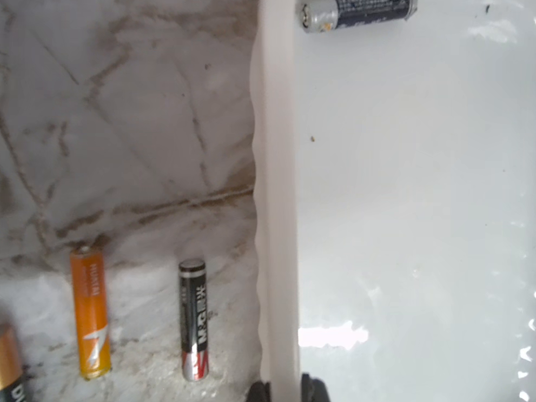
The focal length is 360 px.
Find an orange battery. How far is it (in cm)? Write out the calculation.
Location: (87, 258)
Edges: (85, 245), (97, 376)
Size in pixels = √((97 - 85)² + (376 - 245)²) = 132 px
Physical size ≈ 4.4 cm
Depth = focal length × physical size / size in pixels = 360 × 4.4 / 132 = 12.0 cm
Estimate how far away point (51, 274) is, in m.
0.13
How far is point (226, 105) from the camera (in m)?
0.14
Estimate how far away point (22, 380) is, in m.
0.13
